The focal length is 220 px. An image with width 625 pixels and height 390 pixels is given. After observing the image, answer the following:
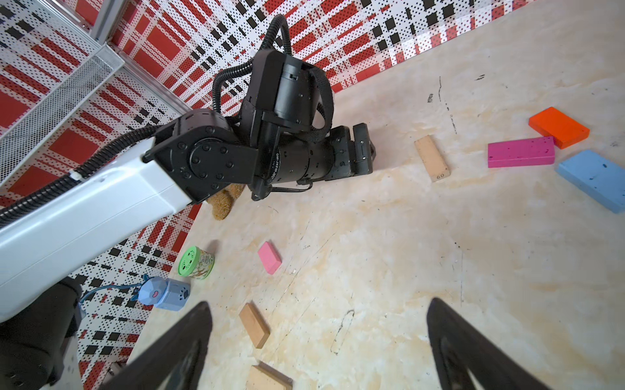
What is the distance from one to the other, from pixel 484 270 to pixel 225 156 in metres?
0.296

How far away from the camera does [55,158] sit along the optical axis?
21.90 inches

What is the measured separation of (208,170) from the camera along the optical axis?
0.197 meters

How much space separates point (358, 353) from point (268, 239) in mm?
271

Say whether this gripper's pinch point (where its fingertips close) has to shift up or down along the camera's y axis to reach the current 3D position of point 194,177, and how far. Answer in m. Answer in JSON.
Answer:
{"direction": "up", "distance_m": 0.063}

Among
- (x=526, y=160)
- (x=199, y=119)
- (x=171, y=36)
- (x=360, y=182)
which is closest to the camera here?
(x=199, y=119)

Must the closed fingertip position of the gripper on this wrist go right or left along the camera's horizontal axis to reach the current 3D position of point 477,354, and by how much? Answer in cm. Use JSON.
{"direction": "right", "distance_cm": 4.8}

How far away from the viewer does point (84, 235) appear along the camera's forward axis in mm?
187

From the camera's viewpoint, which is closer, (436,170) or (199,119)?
(199,119)

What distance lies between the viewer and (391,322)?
0.271 metres

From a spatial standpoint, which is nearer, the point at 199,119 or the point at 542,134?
the point at 199,119

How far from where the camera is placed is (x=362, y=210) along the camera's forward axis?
1.230 feet

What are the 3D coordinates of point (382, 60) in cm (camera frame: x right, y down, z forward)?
(17.5, -31.5, 56.4)

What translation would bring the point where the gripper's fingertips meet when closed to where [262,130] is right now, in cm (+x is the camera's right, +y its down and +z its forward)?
(-5.3, -10.9, 12.7)

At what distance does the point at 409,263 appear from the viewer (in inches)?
11.49

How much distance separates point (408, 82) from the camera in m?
0.465

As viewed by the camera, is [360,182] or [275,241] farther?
[275,241]

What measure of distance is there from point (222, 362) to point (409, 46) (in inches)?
28.95

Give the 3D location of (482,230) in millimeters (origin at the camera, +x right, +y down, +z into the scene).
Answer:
(202, 44, 263)

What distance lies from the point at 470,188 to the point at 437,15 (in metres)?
0.389

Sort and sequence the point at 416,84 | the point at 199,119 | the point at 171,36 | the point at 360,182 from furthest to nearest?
the point at 171,36 → the point at 416,84 → the point at 360,182 → the point at 199,119

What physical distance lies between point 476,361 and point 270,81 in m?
0.222

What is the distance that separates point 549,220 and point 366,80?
456 millimetres

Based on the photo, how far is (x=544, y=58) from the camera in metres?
0.322

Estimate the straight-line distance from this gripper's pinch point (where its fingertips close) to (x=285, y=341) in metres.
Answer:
0.299

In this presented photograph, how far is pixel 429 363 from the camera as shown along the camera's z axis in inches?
9.17

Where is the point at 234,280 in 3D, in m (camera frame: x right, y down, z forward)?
(-0.174, 0.182, 0.476)
